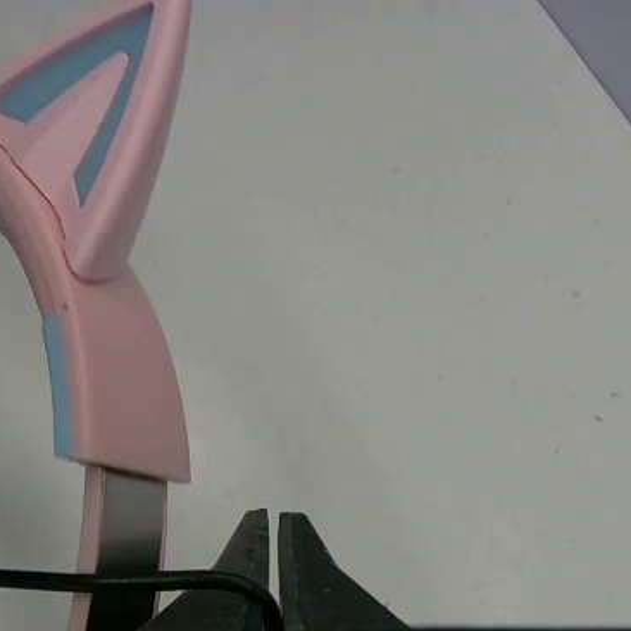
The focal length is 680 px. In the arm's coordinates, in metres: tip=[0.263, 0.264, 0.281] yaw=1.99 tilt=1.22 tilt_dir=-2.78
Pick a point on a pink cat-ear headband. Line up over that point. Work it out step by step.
Pink cat-ear headband: pixel (52, 149)
Spot straight below the gripper: (208, 625)
Gap right in the picture ≈ -0.045 m
Gap up in the picture ≈ 0.054 m
Picture right, in the arm's axes = (cos(yaw), sin(yaw)) = (cos(1.99), sin(1.99)) = (-0.407, 0.913)
Picture up, in the arm's axes = (-sin(yaw), cos(yaw)) = (-0.913, -0.407)
Move = gap right × picture right + gap up × picture up = -0.045 × (-0.407, 0.913) + 0.054 × (-0.913, -0.407) = (-0.031, -0.063) m
Goal = tip + move = (0.263, 0.264) + (-0.031, -0.063) = (0.232, 0.201) m
Distance to move = √((-0.031)² + (-0.063)²) = 0.070 m
Lined up before moving (within 0.02 m)? 0.070 ≥ 0.02, so no
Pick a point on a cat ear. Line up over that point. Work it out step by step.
Cat ear: pixel (78, 111)
Spot straight below the gripper: (208, 625)
Gap right in the picture ≈ -0.040 m
Gap up in the picture ≈ 0.060 m
Picture right, in the arm's axes = (cos(yaw), sin(yaw)) = (cos(1.99), sin(1.99)) = (-0.407, 0.913)
Picture up, in the arm's axes = (-sin(yaw), cos(yaw)) = (-0.913, -0.407)
Move = gap right × picture right + gap up × picture up = -0.040 × (-0.407, 0.913) + 0.060 × (-0.913, -0.407) = (-0.039, -0.061) m
Goal = tip + move = (0.263, 0.264) + (-0.039, -0.061) = (0.224, 0.203) m
Distance to move = √((-0.039)² + (-0.061)²) = 0.072 m
Lined up before moving (within 0.02 m)? 0.072 ≥ 0.02, so no
